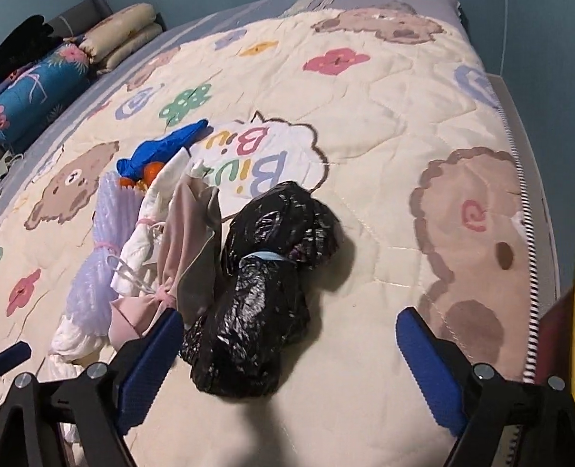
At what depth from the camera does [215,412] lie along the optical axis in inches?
5.38

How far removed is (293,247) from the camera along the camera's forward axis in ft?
0.483

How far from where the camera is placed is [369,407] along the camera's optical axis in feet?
0.386

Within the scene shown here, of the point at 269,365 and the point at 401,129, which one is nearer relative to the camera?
the point at 269,365

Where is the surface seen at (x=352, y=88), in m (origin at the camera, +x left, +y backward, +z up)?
(-0.068, -0.279, 0.154)

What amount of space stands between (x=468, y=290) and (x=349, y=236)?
0.080 meters

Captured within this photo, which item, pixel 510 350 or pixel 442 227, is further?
pixel 442 227

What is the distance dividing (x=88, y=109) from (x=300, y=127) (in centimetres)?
102.1

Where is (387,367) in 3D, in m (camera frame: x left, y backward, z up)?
(-0.049, -0.127, -0.066)

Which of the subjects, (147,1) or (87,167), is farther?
(147,1)

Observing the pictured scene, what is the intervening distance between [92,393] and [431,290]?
0.512 ft

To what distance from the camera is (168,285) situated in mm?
170

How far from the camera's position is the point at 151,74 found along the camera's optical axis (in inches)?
22.55

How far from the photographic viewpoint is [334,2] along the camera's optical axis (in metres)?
0.762

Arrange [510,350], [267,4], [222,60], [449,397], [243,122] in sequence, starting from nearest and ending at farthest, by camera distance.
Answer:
[449,397] → [510,350] → [243,122] → [222,60] → [267,4]

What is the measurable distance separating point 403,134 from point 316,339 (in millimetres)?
173

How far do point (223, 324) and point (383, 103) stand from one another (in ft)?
0.776

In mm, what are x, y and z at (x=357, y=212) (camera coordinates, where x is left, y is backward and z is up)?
(-46, -188, 14)

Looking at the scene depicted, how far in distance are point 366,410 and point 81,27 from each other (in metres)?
2.569

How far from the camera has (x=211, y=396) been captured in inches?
5.62

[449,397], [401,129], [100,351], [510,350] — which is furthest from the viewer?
[401,129]

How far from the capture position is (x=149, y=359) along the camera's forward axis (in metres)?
0.080

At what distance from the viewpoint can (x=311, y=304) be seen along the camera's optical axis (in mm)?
161
